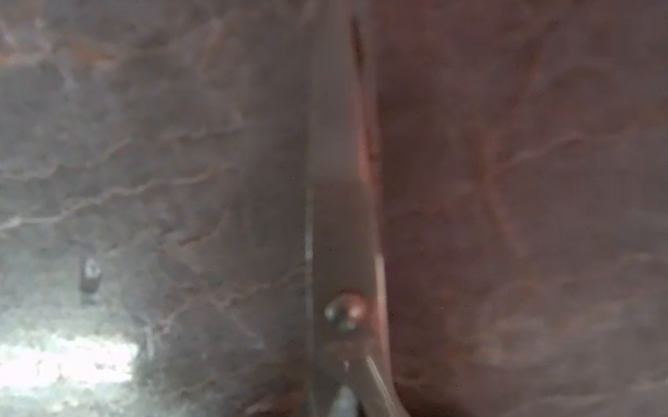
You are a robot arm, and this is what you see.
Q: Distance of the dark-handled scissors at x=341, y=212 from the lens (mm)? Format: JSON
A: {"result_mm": 76}
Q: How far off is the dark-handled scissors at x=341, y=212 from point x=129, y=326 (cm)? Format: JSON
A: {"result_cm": 4}
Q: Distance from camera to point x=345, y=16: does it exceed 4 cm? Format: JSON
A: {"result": true}
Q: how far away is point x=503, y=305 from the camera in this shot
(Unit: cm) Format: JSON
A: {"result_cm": 8}
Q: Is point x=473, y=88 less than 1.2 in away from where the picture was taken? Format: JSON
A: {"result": false}
